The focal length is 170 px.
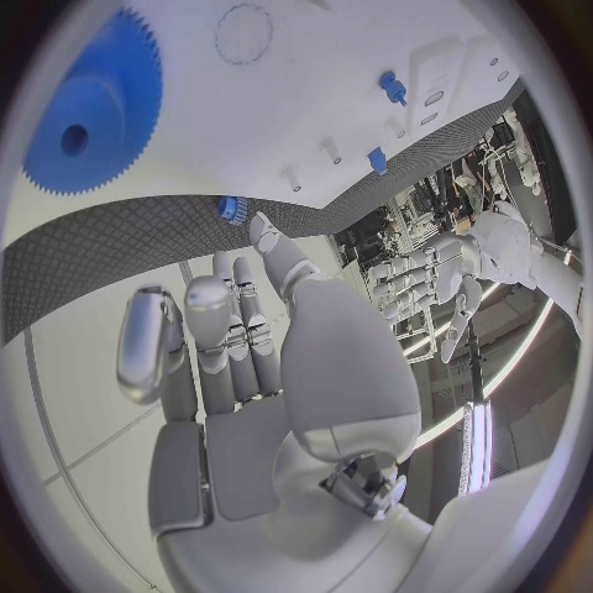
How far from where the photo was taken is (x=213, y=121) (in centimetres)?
6.5

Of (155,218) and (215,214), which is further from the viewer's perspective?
(215,214)

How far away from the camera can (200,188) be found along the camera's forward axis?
0.11 m

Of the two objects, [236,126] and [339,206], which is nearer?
[236,126]

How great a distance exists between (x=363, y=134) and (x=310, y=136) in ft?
0.22

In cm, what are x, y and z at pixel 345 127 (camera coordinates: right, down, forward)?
(4.9, -12.1, 11.4)

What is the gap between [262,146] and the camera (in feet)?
0.33

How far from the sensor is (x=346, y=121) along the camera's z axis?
4.23 inches

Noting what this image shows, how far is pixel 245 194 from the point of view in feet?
0.48

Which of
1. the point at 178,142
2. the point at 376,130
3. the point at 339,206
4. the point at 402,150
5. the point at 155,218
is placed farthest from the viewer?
the point at 339,206

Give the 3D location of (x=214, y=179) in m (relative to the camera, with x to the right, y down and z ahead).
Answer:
(-0.058, -0.071, 0.107)

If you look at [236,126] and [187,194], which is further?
[187,194]

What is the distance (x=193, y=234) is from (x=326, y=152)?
0.15 m

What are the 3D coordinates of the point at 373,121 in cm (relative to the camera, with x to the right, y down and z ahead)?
(8.1, -13.6, 11.4)

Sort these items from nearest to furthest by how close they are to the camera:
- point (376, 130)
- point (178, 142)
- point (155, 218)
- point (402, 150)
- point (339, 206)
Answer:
point (178, 142), point (155, 218), point (376, 130), point (402, 150), point (339, 206)

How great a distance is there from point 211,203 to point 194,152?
64mm

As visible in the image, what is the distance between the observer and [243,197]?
15.1 centimetres

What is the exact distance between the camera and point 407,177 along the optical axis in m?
0.33

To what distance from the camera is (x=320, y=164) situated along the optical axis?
0.521ft

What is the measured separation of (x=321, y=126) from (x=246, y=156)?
0.208ft

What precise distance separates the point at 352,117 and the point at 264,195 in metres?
0.11

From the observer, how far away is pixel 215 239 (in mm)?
198

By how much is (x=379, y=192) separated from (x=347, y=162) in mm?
271
